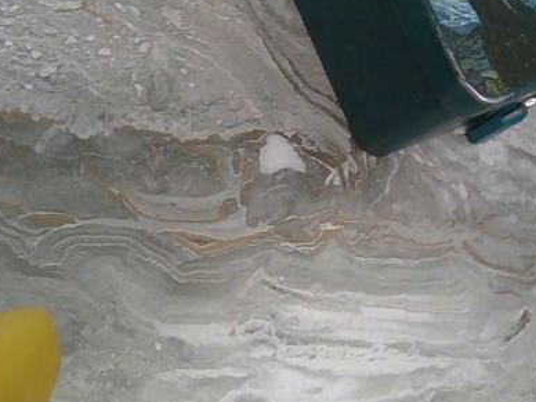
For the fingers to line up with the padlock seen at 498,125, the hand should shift 0.09 m to the right.
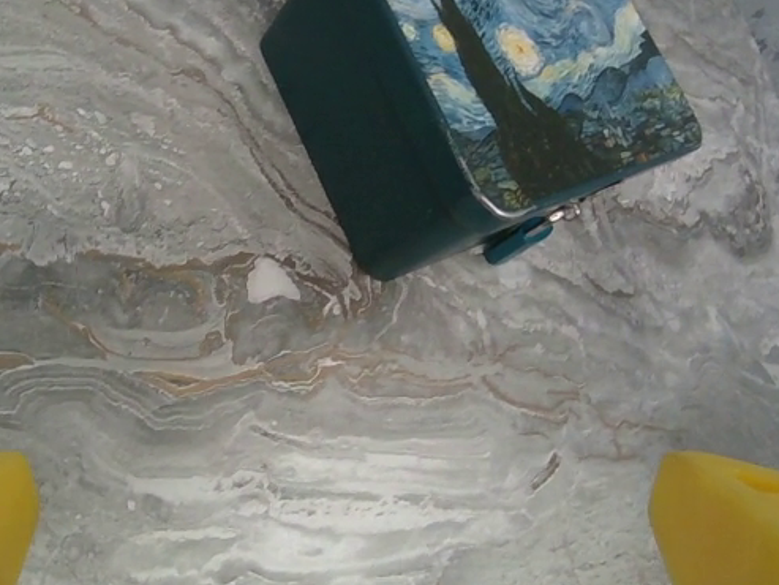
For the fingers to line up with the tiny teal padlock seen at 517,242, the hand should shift 0.08 m to the right.
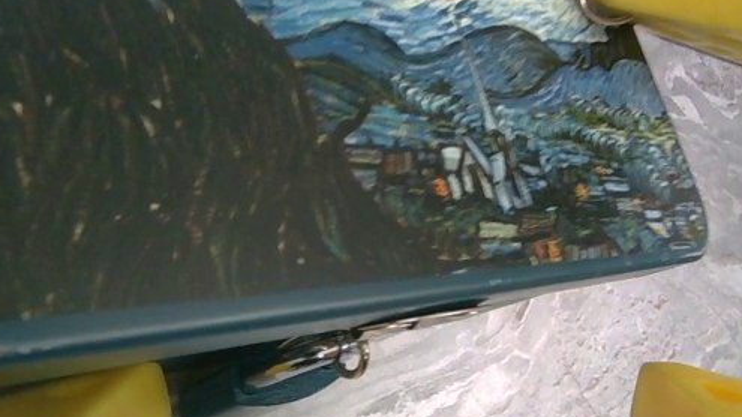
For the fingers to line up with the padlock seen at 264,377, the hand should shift 0.02 m to the left.
